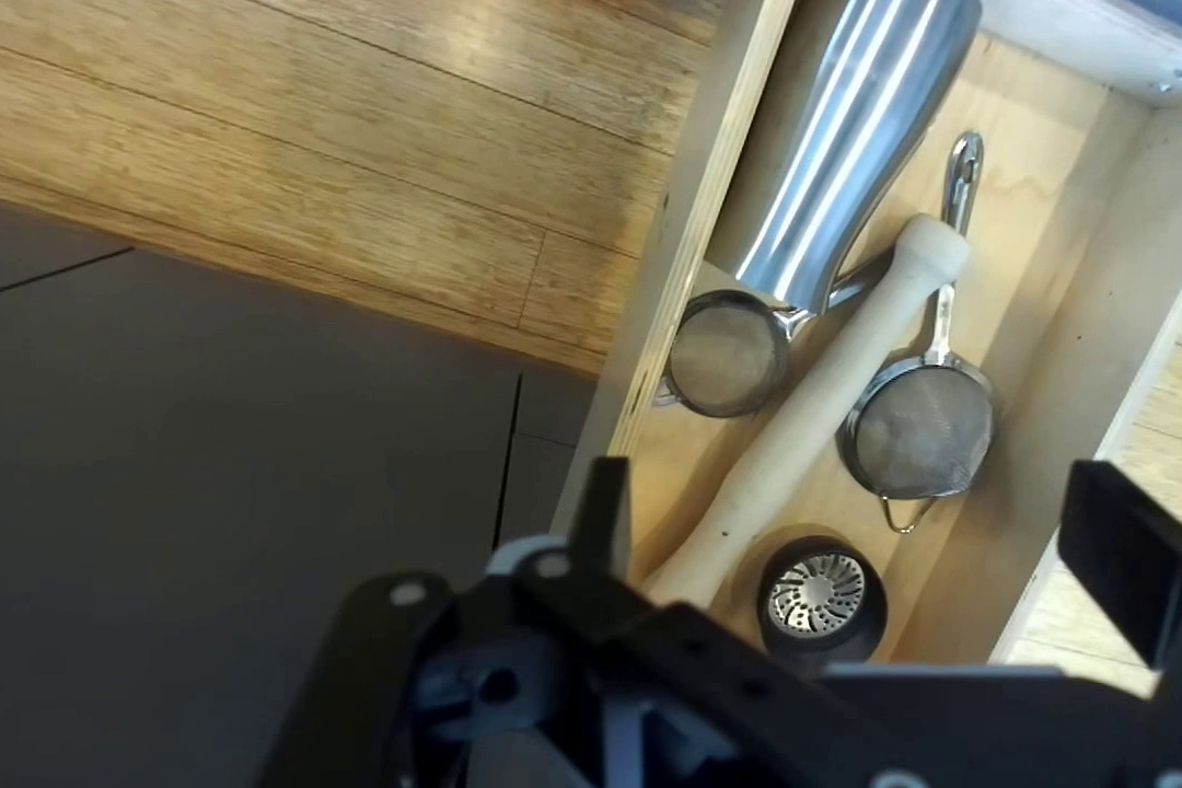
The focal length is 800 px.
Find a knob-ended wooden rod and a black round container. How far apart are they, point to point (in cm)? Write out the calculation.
Knob-ended wooden rod: pixel (798, 437), depth ~ 46.1 cm
Black round container: pixel (824, 602), depth ~ 53.0 cm
Difference across the image ~ 11.6 cm
Depth difference = 53.0 - 46.1 = 6.9 cm
Distance = sqrt(difference across the image**2 + depth difference**2) = sqrt(11.6**2 + 6.9**2) = 13.5 cm
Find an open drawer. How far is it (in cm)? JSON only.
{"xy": [675, 263], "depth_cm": 40.0}
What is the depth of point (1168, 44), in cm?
39.7
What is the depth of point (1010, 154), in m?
0.476
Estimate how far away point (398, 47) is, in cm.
100.4
